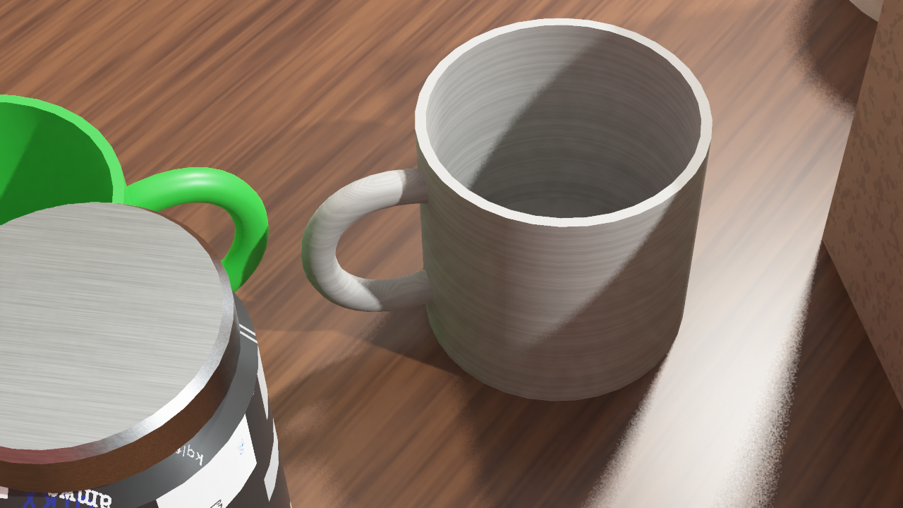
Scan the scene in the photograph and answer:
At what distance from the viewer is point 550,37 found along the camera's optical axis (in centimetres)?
43.2

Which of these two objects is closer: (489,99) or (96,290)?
(96,290)

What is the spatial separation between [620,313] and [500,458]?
0.056m

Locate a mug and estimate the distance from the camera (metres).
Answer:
(549,156), 0.470 metres

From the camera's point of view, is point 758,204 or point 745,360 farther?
point 758,204

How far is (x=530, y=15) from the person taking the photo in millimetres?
552

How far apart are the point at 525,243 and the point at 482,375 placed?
68 mm

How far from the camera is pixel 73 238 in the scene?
32.4 centimetres

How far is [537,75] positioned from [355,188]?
0.252 ft

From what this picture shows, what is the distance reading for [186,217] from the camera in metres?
0.489

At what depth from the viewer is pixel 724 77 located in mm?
527

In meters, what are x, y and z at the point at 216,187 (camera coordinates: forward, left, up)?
(0.406, 0.066, 0.019)

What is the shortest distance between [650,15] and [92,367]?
0.312 m

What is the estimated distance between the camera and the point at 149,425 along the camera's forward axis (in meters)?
0.292

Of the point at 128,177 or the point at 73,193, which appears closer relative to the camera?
the point at 73,193

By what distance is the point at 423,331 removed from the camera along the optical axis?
1.494ft

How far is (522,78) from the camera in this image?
0.443m

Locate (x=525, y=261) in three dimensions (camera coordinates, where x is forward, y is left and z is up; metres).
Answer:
(0.390, -0.020, -0.002)
